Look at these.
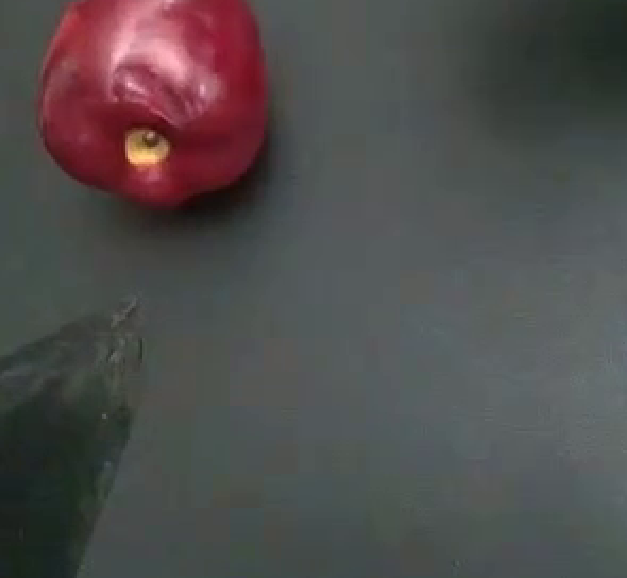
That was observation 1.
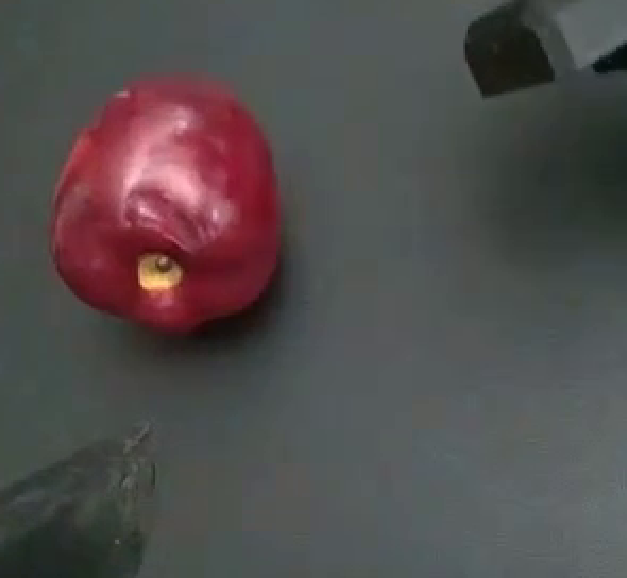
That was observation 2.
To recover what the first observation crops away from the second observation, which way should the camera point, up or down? Up
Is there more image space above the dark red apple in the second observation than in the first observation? Yes
